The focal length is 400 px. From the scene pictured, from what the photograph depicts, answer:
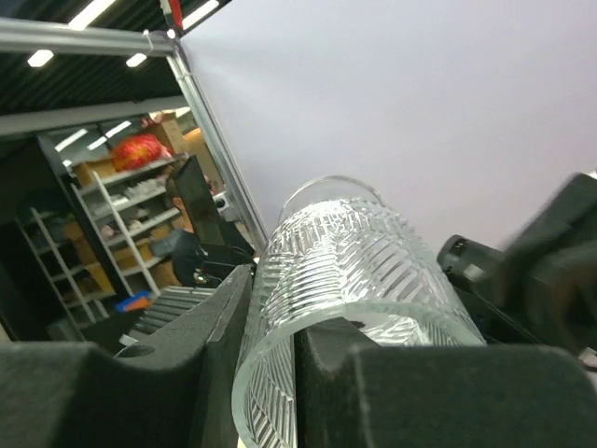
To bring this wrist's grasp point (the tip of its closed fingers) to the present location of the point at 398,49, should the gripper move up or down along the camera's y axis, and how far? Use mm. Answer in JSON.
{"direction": "up", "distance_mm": 318}

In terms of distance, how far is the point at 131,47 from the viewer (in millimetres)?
721

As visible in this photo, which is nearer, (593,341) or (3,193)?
(593,341)

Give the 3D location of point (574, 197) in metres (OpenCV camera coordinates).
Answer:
(0.168, -0.016, 0.248)

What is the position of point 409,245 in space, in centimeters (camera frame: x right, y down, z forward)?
(3.2, 0.6, 11.9)

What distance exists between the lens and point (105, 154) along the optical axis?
13.895 ft

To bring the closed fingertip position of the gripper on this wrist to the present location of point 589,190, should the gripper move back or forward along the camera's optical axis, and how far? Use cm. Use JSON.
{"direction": "forward", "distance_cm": 10.0}

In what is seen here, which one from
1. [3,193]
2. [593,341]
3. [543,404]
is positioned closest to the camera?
[543,404]

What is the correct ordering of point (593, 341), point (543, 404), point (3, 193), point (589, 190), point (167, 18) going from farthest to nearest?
point (3, 193) → point (167, 18) → point (589, 190) → point (593, 341) → point (543, 404)

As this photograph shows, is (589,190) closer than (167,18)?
Yes

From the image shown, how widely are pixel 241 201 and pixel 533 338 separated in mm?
723

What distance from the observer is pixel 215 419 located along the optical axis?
0.08 m

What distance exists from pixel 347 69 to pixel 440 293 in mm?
695

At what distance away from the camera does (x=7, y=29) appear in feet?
1.69

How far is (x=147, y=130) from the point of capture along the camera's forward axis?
4.71 metres

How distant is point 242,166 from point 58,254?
4088 millimetres

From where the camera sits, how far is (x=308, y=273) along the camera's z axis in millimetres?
105

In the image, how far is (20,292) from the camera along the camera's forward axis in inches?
153.85

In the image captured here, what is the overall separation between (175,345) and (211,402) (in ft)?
0.04

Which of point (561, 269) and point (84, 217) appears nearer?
point (561, 269)

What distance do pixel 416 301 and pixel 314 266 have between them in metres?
0.03

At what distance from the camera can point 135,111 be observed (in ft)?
15.62

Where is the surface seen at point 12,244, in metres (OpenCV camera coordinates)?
(-2.904, 0.204, 3.957)

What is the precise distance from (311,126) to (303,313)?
0.73 meters

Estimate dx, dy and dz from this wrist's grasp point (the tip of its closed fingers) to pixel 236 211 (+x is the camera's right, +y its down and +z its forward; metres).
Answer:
(-0.129, -0.047, 0.747)

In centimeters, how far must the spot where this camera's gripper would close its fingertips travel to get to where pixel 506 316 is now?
15.0

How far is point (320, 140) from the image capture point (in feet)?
2.61
